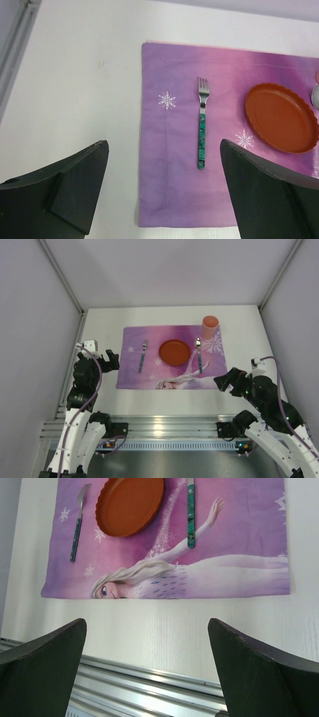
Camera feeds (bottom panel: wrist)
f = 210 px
1. how much further does the gripper need to advance to be level with the plate at (129, 499)
36.0 cm.
2. The plate at (129, 499) is on the left or the right of the end effector?
Left.
